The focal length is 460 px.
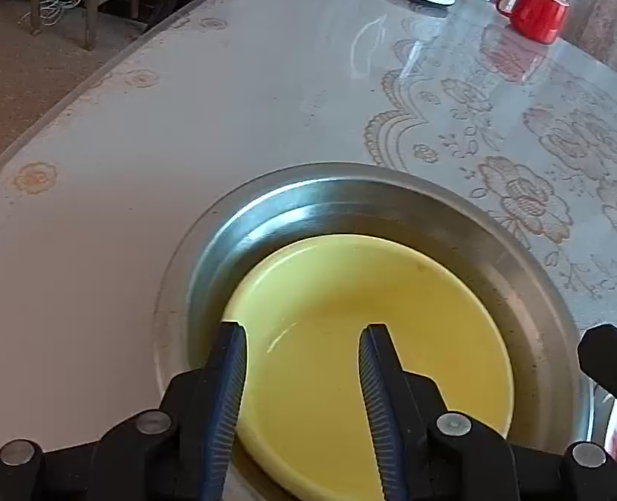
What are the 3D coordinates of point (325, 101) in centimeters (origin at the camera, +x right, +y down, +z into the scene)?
(1.3, -11.5, 34.2)

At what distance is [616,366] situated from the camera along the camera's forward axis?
0.121m

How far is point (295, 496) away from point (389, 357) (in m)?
0.060

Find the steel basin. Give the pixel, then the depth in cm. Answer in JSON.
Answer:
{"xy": [534, 285], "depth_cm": 19.7}

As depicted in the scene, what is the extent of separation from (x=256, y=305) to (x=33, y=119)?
159.8cm

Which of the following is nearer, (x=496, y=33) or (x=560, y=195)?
(x=560, y=195)

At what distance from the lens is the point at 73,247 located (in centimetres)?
20.6

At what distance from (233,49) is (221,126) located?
0.114 m

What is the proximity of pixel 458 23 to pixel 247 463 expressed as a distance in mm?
639

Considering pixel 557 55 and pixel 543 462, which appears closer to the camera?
pixel 543 462

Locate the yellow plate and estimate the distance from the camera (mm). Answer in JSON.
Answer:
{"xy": [310, 378], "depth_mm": 189}

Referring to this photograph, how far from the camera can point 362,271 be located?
7.81 inches

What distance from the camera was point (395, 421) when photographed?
84 millimetres

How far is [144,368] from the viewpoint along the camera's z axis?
18.1 centimetres

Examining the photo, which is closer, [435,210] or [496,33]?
[435,210]

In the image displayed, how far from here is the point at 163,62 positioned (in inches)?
12.78

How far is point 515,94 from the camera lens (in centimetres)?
46.4

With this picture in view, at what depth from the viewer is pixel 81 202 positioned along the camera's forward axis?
22.3 centimetres

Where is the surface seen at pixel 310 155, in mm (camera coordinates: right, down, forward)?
(1, -62, 294)
